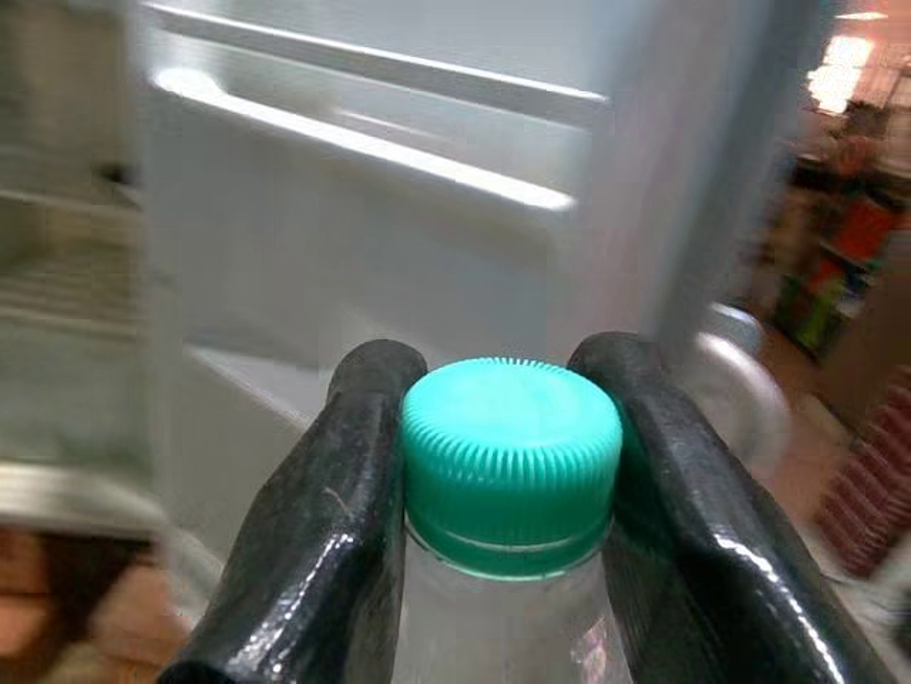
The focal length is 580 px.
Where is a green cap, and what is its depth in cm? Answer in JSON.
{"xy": [510, 441], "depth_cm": 6.9}
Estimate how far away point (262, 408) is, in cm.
47.6
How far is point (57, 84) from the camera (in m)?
0.807
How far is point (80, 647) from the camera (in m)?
0.862
